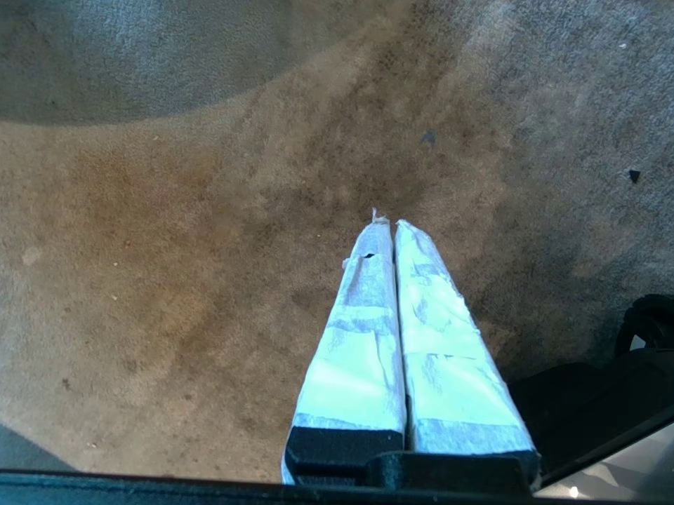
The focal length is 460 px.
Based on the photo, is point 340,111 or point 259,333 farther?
point 259,333

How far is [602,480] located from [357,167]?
0.37 m

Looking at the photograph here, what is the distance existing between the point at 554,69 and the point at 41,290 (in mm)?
664

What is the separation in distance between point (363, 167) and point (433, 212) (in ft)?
0.32

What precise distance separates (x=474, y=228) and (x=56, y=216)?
502 mm

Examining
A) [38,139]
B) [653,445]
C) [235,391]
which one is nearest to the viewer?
[653,445]

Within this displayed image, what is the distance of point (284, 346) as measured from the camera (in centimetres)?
58.5

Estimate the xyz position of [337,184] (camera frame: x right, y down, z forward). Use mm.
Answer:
(0, -78, 525)

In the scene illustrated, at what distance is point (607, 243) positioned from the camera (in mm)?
524

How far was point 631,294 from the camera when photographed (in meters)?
0.54

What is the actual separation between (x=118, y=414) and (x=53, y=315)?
16.1cm

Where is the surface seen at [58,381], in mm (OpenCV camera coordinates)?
(-379, 176, 620)

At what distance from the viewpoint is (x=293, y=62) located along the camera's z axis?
49.5 centimetres

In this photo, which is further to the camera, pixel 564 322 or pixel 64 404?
pixel 64 404

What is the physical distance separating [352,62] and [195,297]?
0.34 m

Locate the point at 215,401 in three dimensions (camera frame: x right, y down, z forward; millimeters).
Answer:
(-165, 203, 615)

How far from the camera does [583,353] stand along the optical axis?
561 mm

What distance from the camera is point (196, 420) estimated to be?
62.5cm

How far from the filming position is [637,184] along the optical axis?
1.654ft

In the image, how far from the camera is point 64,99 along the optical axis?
20.45 inches

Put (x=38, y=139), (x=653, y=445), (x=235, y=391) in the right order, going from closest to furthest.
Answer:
(x=653, y=445) < (x=38, y=139) < (x=235, y=391)

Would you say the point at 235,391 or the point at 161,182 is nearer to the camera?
the point at 161,182

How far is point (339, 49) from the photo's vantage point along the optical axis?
48.9 centimetres
